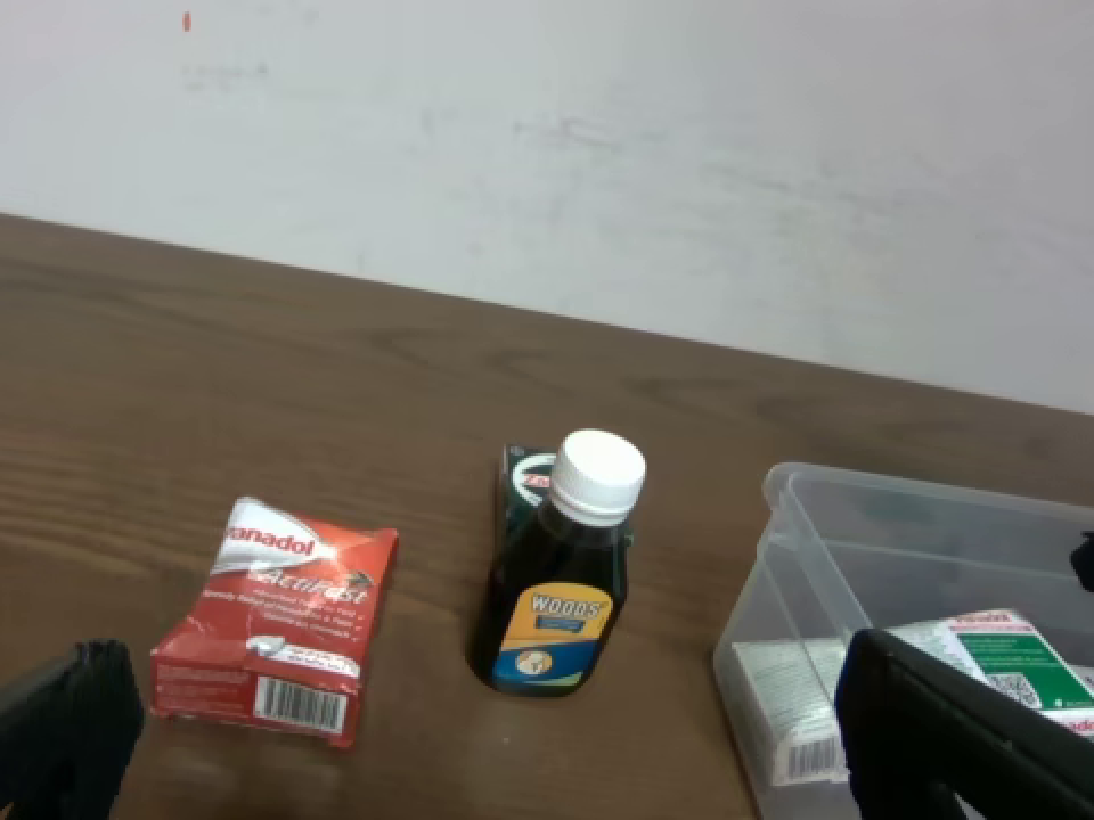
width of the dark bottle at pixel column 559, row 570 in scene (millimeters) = 47
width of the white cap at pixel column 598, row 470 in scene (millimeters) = 29
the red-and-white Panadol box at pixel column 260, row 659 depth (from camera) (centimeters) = 24.6
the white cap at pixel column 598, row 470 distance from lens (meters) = 0.245
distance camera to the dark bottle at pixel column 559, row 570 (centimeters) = 25.8
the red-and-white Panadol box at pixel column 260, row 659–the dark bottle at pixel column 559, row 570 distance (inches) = 4.1
